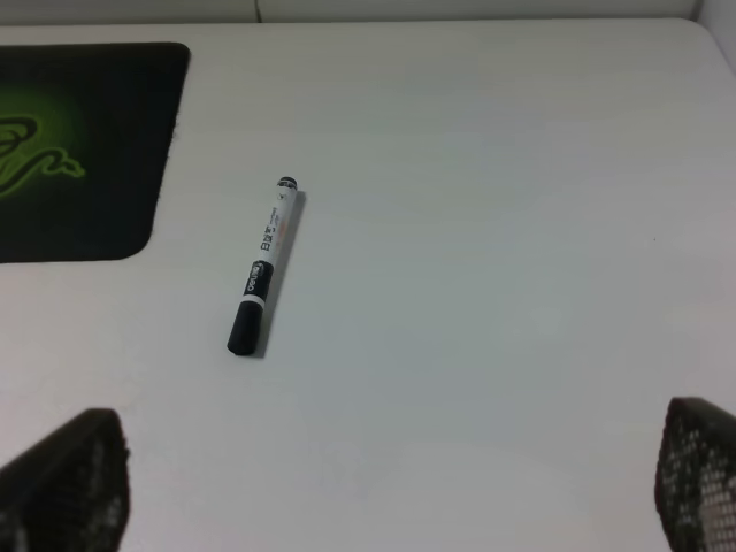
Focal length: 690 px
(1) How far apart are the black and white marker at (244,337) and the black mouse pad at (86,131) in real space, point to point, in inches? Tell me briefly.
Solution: I get 9.4 inches.
